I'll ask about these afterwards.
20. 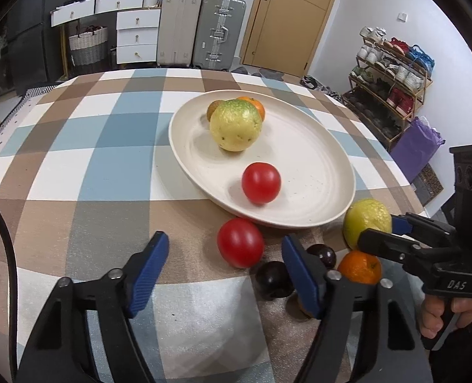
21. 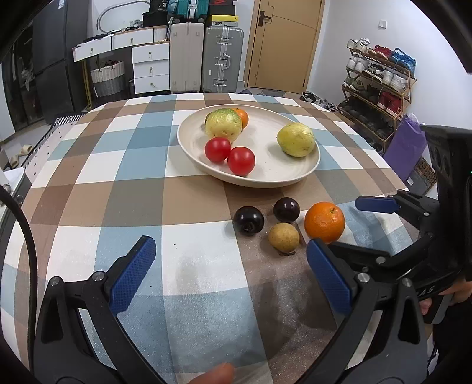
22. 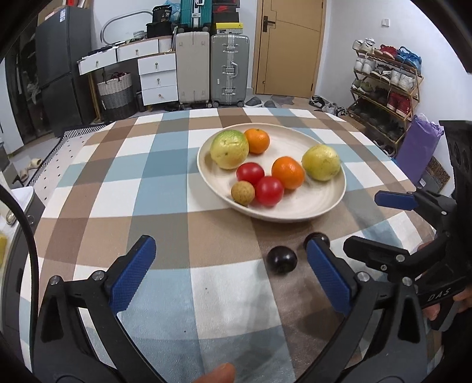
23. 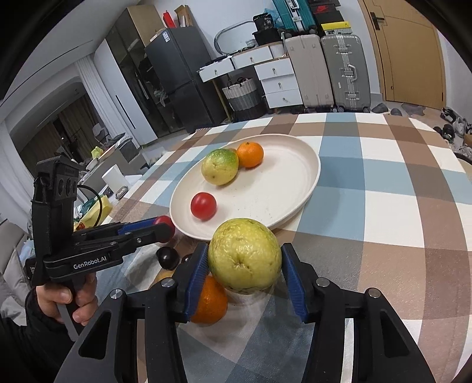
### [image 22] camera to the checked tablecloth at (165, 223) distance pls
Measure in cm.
I'd say 16.6 centimeters.

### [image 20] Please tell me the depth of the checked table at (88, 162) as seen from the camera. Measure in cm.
Its depth is about 13.4 centimeters.

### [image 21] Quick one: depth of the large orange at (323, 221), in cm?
It's roughly 13.5 centimeters from the lens.

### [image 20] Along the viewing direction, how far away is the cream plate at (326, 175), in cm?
About 19.9 centimeters from the camera.

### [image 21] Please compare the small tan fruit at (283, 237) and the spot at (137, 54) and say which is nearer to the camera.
The small tan fruit at (283, 237) is closest.

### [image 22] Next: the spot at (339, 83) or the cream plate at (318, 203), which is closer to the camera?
That's the cream plate at (318, 203).

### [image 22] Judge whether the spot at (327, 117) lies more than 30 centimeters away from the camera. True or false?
True.

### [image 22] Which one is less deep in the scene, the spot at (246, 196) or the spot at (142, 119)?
The spot at (246, 196), it seems.

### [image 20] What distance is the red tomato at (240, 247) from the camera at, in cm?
Close to 10.8 centimeters.

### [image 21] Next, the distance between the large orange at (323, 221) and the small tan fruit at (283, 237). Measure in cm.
It's about 3.8 centimeters.

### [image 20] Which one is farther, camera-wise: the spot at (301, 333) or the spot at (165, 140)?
That would be the spot at (165, 140).

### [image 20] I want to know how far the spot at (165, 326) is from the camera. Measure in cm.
The spot at (165, 326) sits about 8.4 centimeters away.

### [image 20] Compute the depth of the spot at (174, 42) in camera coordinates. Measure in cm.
Estimated at 108.0 centimeters.

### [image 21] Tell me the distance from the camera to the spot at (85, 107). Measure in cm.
The camera is 124.1 centimeters from the spot at (85, 107).

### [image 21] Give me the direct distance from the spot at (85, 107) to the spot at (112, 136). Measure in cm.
Looks like 174.3 centimeters.

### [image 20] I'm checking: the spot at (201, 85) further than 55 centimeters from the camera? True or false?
False.

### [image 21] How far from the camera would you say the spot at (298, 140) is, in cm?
It's about 22.0 centimeters away.

